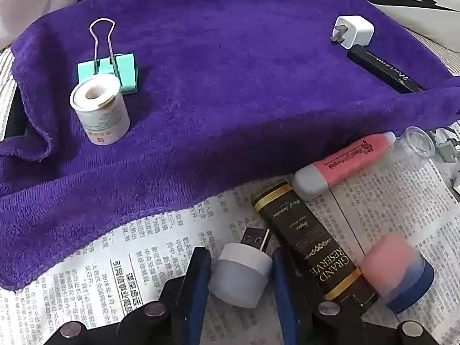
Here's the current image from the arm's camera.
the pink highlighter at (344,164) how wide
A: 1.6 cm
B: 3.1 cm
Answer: A
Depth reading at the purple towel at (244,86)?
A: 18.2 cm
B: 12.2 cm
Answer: A
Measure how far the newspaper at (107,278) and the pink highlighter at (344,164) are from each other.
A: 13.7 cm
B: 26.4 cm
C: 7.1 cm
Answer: A
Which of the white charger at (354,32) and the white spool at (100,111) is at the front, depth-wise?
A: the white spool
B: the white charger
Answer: A
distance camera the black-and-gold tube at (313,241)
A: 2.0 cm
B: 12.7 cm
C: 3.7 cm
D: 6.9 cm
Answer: B
